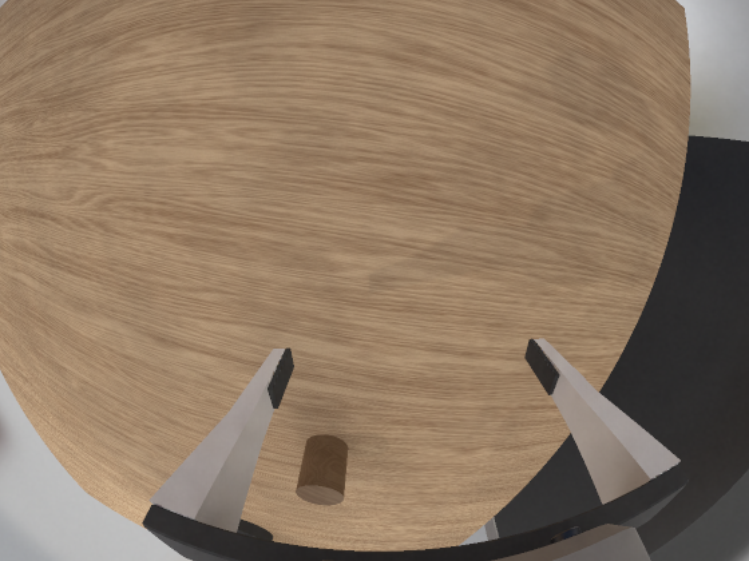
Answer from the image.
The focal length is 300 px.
Horizontally speaking, is the cylinder right of the tool tip?

No.

How far should the fingers shift up or down, in the wrist frame, to be in line with the spot at [224, 55]? Answer in millimeters.

Roughly 120 mm up.

In this picture, the spot at [224, 55] is left of the gripper or right?

Left for the spot at [224, 55].

What translation, sideways and vertical only, points the jaws at the spot at [538, 258]? Answer in millimeters.

68 mm to the right and 21 mm up, roughly.

The cylinder — depth? Answer in millimeters.

151 mm, roughly.

What distance along the pointing axis separates the jaws from the spot at [224, 55]? Answer in millimeters.

Still 43 mm.

What is the fingertip distance to the spot at [491, 251]? Answer in millimeters.

I estimate 67 mm.

At what distance from the camera does the spot at [538, 258] appear? Answer in millimeters.

The spot at [538, 258] sits about 136 mm away.

